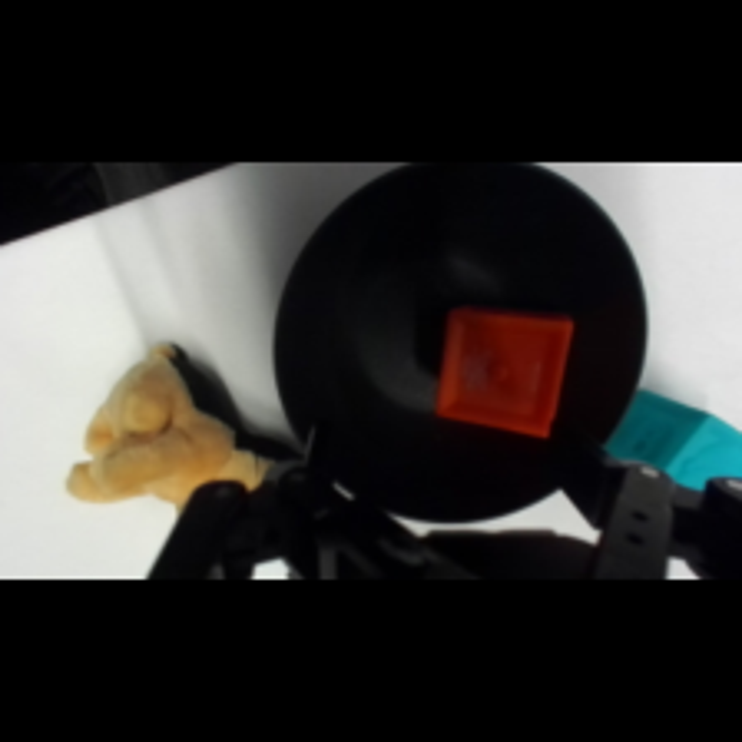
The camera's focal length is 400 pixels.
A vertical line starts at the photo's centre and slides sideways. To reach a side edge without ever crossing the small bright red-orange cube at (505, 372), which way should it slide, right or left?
left
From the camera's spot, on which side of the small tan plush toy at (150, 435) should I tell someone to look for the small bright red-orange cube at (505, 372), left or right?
right
